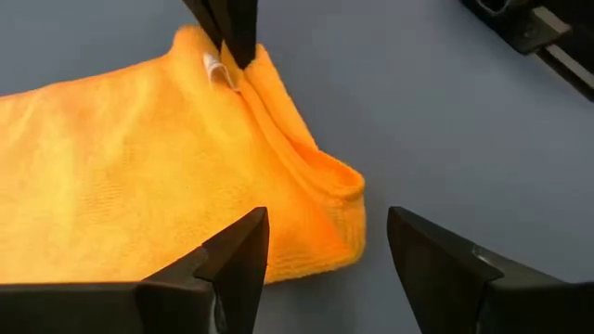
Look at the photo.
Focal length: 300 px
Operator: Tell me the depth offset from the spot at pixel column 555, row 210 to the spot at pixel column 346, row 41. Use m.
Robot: 0.069 m
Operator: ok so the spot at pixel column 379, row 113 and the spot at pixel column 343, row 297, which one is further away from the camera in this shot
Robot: the spot at pixel column 379, row 113
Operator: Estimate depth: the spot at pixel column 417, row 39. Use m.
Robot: 0.187 m
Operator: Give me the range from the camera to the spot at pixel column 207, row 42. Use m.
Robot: 0.182 m
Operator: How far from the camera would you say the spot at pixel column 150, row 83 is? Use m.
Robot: 0.182 m
